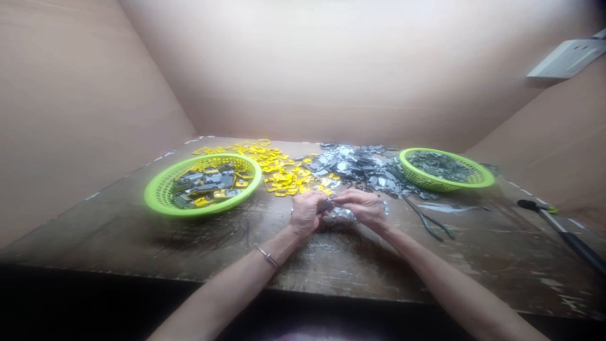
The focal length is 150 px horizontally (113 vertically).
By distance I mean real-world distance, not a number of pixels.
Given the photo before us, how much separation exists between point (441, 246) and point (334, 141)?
21.20 inches

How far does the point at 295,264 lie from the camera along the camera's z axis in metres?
0.262

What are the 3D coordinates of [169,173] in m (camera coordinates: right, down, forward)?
(-0.321, 0.013, 0.350)

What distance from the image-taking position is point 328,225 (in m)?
0.327

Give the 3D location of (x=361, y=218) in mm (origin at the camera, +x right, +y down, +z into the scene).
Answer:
(94, 113, 256)

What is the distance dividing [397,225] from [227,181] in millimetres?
418

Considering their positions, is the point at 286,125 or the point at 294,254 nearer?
the point at 294,254

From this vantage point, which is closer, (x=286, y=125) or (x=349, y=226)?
(x=349, y=226)

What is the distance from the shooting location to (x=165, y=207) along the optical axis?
27.5 centimetres

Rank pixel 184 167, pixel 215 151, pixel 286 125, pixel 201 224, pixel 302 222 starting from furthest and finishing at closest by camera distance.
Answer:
pixel 286 125 > pixel 215 151 > pixel 184 167 > pixel 201 224 > pixel 302 222

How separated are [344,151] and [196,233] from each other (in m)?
0.484

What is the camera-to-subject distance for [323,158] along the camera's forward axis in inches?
19.90

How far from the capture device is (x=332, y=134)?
63.6 centimetres

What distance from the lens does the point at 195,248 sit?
0.914 feet

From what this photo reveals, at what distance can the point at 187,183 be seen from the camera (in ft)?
1.114

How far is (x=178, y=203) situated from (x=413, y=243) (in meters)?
0.447

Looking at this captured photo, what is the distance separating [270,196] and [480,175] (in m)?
0.586

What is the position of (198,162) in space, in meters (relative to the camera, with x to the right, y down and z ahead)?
(-0.288, -0.023, 0.398)

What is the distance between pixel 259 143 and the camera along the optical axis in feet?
2.086

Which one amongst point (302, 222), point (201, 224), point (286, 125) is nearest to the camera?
point (302, 222)

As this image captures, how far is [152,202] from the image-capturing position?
28.2 cm

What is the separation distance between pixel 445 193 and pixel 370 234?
0.995ft

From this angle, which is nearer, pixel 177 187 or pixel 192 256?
pixel 192 256
